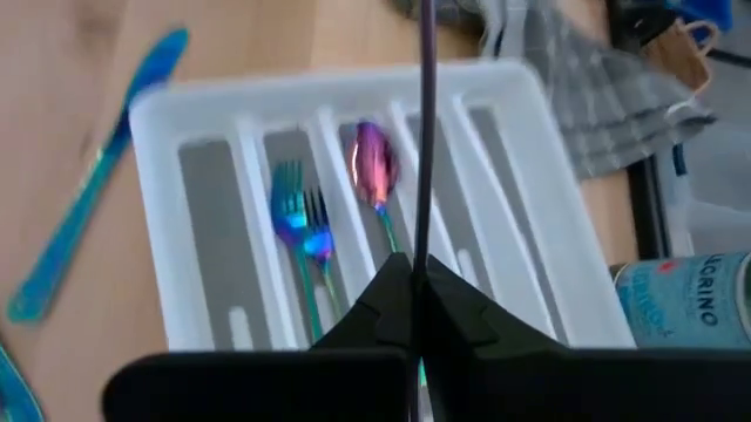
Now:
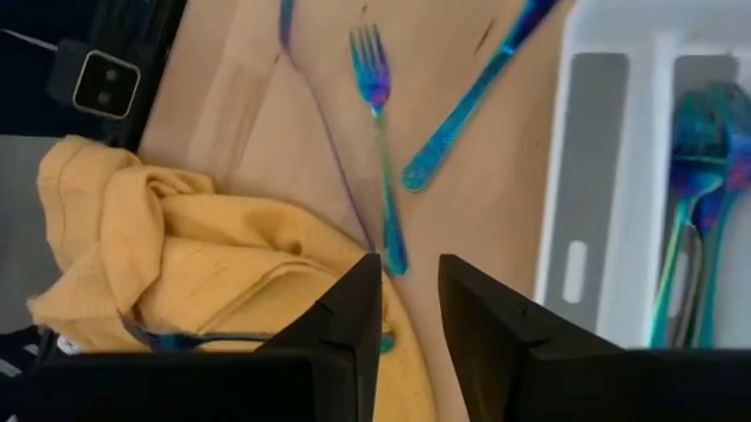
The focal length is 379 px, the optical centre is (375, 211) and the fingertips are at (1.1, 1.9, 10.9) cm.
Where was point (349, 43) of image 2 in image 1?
out of view
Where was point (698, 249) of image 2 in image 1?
[327, 278]
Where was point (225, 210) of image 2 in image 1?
out of view
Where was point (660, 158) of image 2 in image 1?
[262, 212]
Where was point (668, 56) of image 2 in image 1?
[252, 135]
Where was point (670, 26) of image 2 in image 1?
[244, 111]
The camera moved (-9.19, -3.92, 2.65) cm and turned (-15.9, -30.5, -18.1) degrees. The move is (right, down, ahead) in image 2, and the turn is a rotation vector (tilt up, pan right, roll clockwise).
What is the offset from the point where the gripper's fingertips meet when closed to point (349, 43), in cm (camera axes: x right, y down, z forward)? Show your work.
Same point in image 1: out of view, so can't triangulate
Depth ~ 28.0 cm
Right of the camera = (x - centre x) * depth / focal length = (349 - 375) * 28.0 / 379 = -1.9 cm
Down from the camera = (y - centre y) * depth / focal length = (43 - 211) * 28.0 / 379 = -12.4 cm
Offset = (right, down, depth) - fingertips = (-1.9, -12.4, 28.0) - (1.1, 1.9, 10.9) = (-3.0, -14.3, 17.1) cm
Between the fingers? no
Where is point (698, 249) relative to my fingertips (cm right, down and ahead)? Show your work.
Same point in image 1: (327, 278)
Lens distortion: small
With the camera's turn undone = (327, 278) rotated by (15.9, 30.5, 18.1) degrees = (533, 187)
Disparity in x = 533 - 698 = -165 px
Pixels from centre = 533 - 375 = 158 px
Depth = (focal length * move right - pixels from centre * move ahead) / disparity = (379 * (-9.19) - 158 * 2.65) / (-165) = (-3483.01 - 418.7) / (-165) = -3901.71 / (-165) = 23.6 cm
Right of the camera ~ 20.4 cm
Down from the camera ~ 2.4 cm
Offset = (right, down, depth) - fingertips = (20.4, 2.4, 23.6) - (1.1, 1.9, 10.9) = (19.3, 0.5, 12.7) cm
Between the fingers? no
